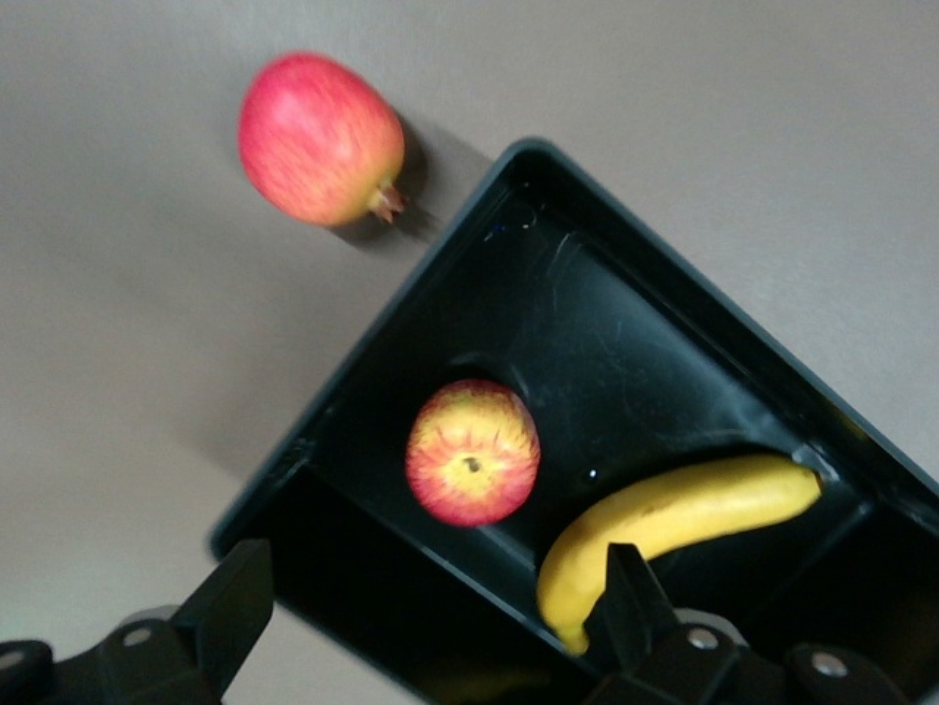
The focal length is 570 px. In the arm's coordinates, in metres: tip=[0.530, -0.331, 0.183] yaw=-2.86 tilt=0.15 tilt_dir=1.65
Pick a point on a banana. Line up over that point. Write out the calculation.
Banana: at (690, 505)
Going straight down, the gripper lands at: (460, 427)
Offset right in the picture ≈ 0.126 m
Offset up in the picture ≈ -0.056 m
Picture right, in the arm's axes = (cos(yaw), sin(yaw)) = (cos(-2.86), sin(-2.86)) = (-0.961, -0.278)
Picture up, in the arm's axes = (-sin(yaw), cos(yaw)) = (0.278, -0.961)
Move = offset right · picture right + offset up · picture up = 0.126 · (-0.961, -0.278) + (-0.056) · (0.278, -0.961) = (-0.137, 0.019) m
New position = tip + move = (0.530, -0.331) + (-0.137, 0.019) = (0.393, -0.312) m
Distance to move = √((-0.137)² + 0.019²) = 0.138 m
Lined up to begin with (within 0.02 m)? 0.138 ≥ 0.02, so no
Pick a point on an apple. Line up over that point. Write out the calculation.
Apple: at (474, 448)
Going straight down, the gripper lands at: (460, 427)
Offset right in the picture ≈ 0.007 m
Offset up in the picture ≈ -0.010 m
Picture right, in the arm's axes = (cos(yaw), sin(yaw)) = (cos(-2.86), sin(-2.86)) = (-0.961, -0.278)
Picture up, in the arm's axes = (-sin(yaw), cos(yaw)) = (0.278, -0.961)
Move = offset right · picture right + offset up · picture up = 0.007 · (-0.961, -0.278) + (-0.010) · (0.278, -0.961) = (-0.010, 0.008) m
New position = tip + move = (0.530, -0.331) + (-0.010, 0.008) = (0.520, -0.323) m
Distance to move = √((-0.010)² + 0.008²) = 0.013 m
Lined up to begin with (within 0.02 m)? 0.013 < 0.02, so yes
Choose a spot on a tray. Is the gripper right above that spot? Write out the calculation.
Tray: at (546, 294)
Going straight down, the gripper lands at: (460, 427)
Offset right in the picture ≈ 0.047 m
Offset up in the picture ≈ 0.059 m
Picture right, in the arm's axes = (cos(yaw), sin(yaw)) = (cos(-2.86), sin(-2.86)) = (-0.961, -0.278)
Picture up, in the arm's axes = (-sin(yaw), cos(yaw)) = (0.278, -0.961)
Move = offset right · picture right + offset up · picture up = 0.047 · (-0.961, -0.278) + 0.059 · (0.278, -0.961) = (-0.029, -0.070) m
New position = tip + move = (0.530, -0.331) + (-0.029, -0.070) = (0.501, -0.401) m
Distance to move = √((-0.029)² + (-0.070)²) = 0.076 m
Lined up (within 0.02 m)? 0.076 ≥ 0.02, so no
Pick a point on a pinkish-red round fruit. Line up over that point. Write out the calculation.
Pinkish-red round fruit: at (320, 140)
Going straight down, the gripper lands at: (460, 427)
Offset right in the picture ≈ -0.058 m
Offset up in the picture ≈ 0.135 m
Picture right, in the arm's axes = (cos(yaw), sin(yaw)) = (cos(-2.86), sin(-2.86)) = (-0.961, -0.278)
Picture up, in the arm's axes = (-sin(yaw), cos(yaw)) = (0.278, -0.961)
Move = offset right · picture right + offset up · picture up = -0.058 · (-0.961, -0.278) + 0.135 · (0.278, -0.961) = (0.093, -0.114) m
New position = tip + move = (0.530, -0.331) + (0.093, -0.114) = (0.623, -0.445) m
Distance to move = √(0.093² + (-0.114)²) = 0.147 m
Lined up to begin with (within 0.02 m)? 0.147 ≥ 0.02, so no
